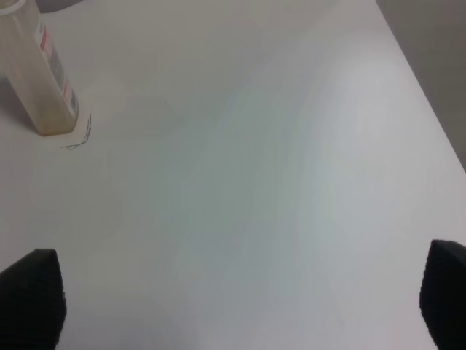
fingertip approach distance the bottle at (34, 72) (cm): 32
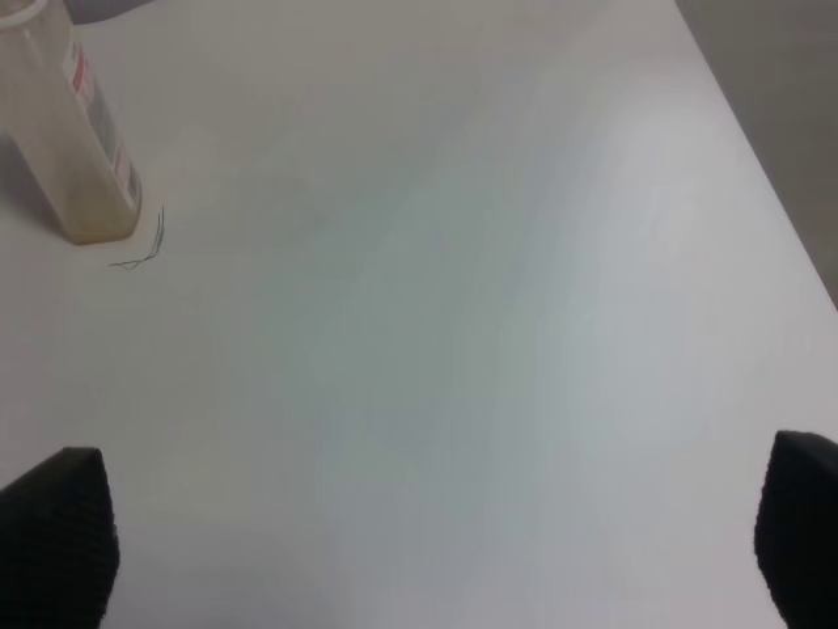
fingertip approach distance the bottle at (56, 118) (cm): 31
